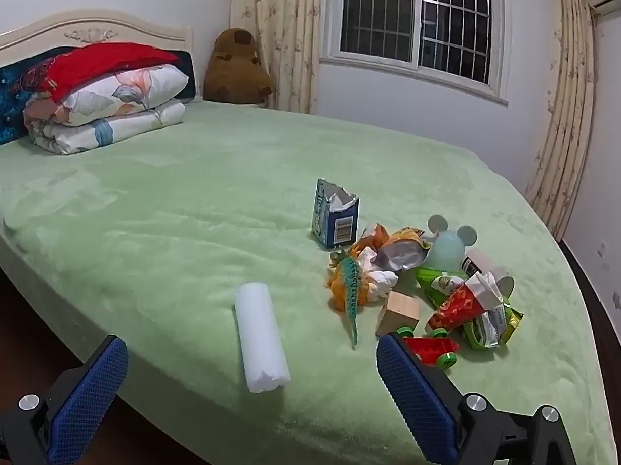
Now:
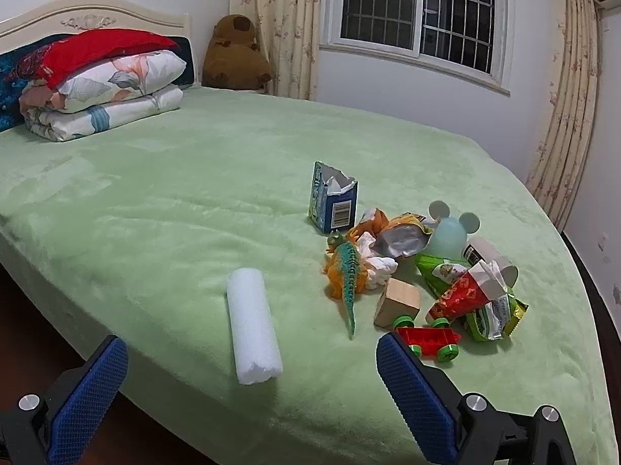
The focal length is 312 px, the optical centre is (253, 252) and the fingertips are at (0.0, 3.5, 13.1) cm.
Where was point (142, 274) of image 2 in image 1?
[152, 287]
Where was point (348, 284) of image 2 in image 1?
[351, 297]
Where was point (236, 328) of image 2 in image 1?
[245, 339]
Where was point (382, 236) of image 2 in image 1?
[383, 251]
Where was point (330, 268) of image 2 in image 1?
[334, 282]
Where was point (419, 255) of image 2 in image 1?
[419, 268]
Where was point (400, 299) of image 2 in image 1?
[400, 311]
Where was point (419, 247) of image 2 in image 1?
[418, 261]
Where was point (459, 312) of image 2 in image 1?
[457, 322]
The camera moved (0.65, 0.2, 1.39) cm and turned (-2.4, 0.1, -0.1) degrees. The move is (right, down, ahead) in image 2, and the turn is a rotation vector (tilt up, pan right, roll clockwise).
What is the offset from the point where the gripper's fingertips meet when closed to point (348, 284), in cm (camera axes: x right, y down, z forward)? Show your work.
Match in image 1: (351, 297)
Lens distortion: small
With the camera's turn undone = (351, 297) rotated by (2.4, -0.1, 0.1) degrees = (350, 284)
Disparity in x = 350 − 348 = 2 px, too small to triangulate
Estimated depth ≈ 27.5 cm
Right of the camera ≈ 8.7 cm
Down from the camera ≈ 2.9 cm
Offset = (right, down, depth) − fingertips = (8.7, 2.9, 27.5) − (0.0, 3.5, 13.1) = (8.7, -0.6, 14.4) cm
Would closing now pinch that exact spot? no
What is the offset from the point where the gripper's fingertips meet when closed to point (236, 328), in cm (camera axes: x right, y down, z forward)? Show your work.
Match in image 1: (245, 339)
Lens distortion: small
With the camera's turn undone = (245, 339) rotated by (2.4, -0.1, 0.1) degrees = (244, 325)
Disparity in x = 244 − 236 = 8 px, too small to triangulate
Estimated depth ≈ 25.3 cm
Right of the camera = (x − centre x) × depth ÷ focal length = (236 − 253) × 25.3 ÷ 312 = -1.4 cm
Down from the camera = (y − centre y) × depth ÷ focal length = (328 − 252) × 25.3 ÷ 312 = 6.2 cm
Offset = (right, down, depth) − fingertips = (-1.4, 6.2, 25.3) − (0.0, 3.5, 13.1) = (-1.4, 2.7, 12.2) cm
Would closing now pinch that exact spot? no
